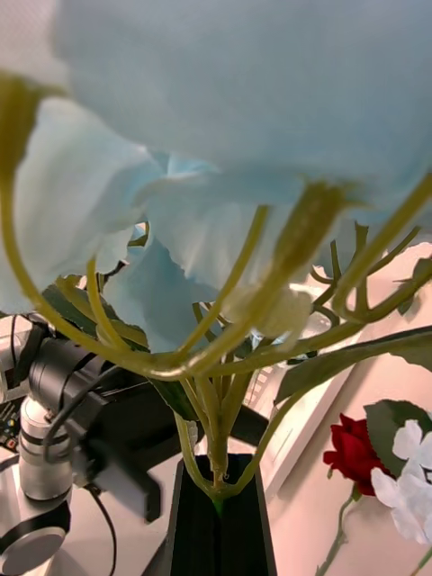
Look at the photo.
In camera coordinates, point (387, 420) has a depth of three hundred fifty-two millimetres.
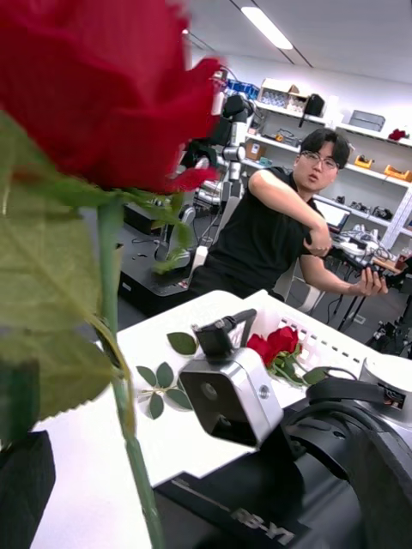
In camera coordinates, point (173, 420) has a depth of five hundred twenty-seven millimetres.
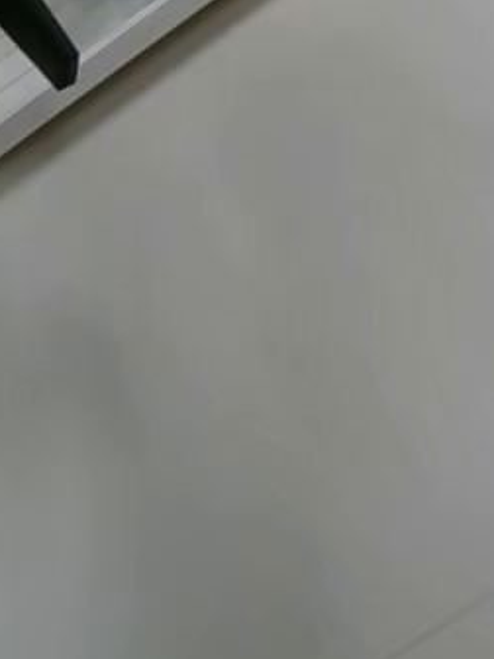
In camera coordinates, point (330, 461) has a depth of three hundred fourteen millimetres.
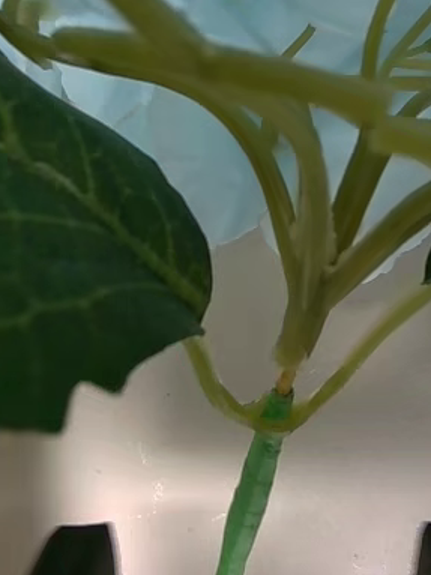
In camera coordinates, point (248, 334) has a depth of one hundred twenty-three millimetres.
